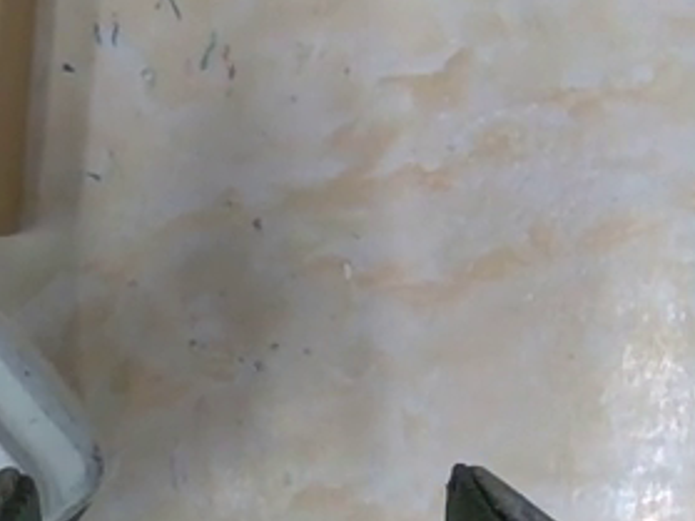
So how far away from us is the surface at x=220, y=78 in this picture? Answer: 32.9 cm
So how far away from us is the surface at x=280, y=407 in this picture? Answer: 32.8 cm
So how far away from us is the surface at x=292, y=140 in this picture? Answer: 32.7 cm
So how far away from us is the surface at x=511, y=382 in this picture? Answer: 32.2 cm
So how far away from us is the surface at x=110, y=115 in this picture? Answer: 33.2 cm
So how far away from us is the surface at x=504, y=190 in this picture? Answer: 32.2 cm
